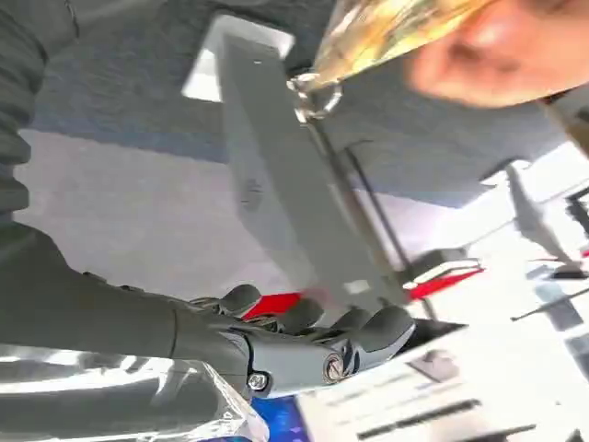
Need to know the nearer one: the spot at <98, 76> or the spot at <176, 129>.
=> spot at <98, 76>
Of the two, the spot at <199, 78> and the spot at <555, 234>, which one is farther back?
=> spot at <555, 234>
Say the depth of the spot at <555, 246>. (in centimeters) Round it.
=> 268
